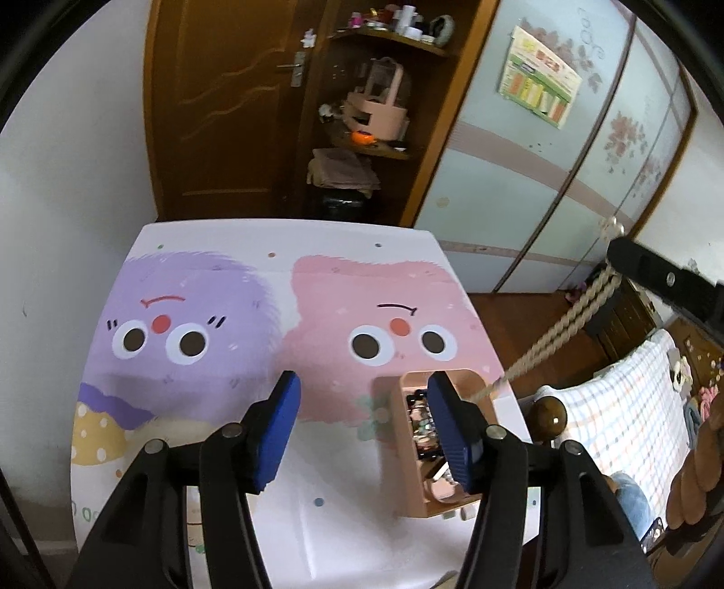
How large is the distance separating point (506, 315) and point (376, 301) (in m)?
1.413

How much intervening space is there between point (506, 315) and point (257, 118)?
180.5 cm

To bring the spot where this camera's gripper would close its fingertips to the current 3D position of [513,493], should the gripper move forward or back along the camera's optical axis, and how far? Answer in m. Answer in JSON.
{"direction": "back", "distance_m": 0.080}

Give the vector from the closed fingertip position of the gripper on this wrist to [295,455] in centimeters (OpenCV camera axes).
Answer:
(-7.4, 13.3, 15.1)

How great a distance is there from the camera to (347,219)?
1.246 metres

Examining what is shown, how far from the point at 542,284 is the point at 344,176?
1.560 m

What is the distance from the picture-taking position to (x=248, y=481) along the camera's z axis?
0.211 ft

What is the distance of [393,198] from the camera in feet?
3.491

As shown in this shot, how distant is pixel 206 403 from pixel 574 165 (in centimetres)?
159.8

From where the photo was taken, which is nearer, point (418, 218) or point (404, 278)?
point (404, 278)

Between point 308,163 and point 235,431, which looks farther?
point 308,163

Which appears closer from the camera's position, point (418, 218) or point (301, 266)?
point (301, 266)

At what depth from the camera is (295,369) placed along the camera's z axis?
352mm

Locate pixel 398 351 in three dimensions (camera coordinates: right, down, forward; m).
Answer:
(0.057, 0.064, 0.409)

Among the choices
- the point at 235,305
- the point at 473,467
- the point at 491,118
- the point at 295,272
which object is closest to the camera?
the point at 473,467

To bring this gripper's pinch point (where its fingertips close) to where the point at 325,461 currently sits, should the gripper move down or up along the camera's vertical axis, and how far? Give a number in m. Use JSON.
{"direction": "down", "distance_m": 0.141}

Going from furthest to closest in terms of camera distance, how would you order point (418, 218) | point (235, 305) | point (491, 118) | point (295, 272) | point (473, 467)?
1. point (418, 218)
2. point (491, 118)
3. point (295, 272)
4. point (235, 305)
5. point (473, 467)

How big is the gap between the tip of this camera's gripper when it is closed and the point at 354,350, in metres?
0.262

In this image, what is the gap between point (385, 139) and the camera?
35.48 inches

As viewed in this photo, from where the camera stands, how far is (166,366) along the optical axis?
30.2cm

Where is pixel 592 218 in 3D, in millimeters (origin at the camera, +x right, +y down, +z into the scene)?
(1463, -562, 1232)

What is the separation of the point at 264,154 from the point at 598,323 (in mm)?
2593

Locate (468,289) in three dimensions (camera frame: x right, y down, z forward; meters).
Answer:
(0.637, -0.110, 1.555)

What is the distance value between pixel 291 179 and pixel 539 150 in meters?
1.291

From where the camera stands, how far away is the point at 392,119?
84.7cm

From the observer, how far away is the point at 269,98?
1.029 meters

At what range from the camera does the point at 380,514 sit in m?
0.254
